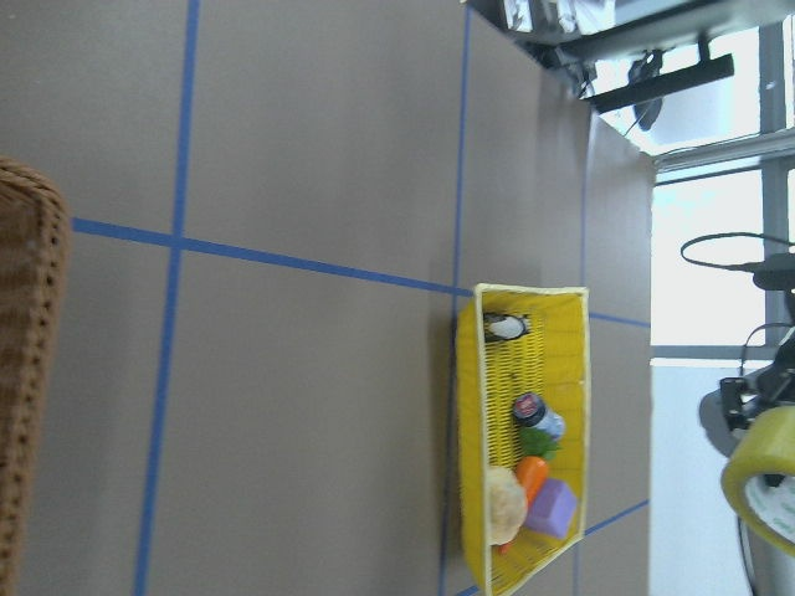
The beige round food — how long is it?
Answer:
0.092 m
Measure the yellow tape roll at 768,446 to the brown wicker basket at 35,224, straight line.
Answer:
0.492 m
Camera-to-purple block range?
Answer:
0.818 m
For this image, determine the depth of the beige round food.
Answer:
0.742 m
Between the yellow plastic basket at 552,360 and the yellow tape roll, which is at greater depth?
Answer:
the yellow plastic basket
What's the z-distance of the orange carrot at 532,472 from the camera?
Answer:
0.833 m
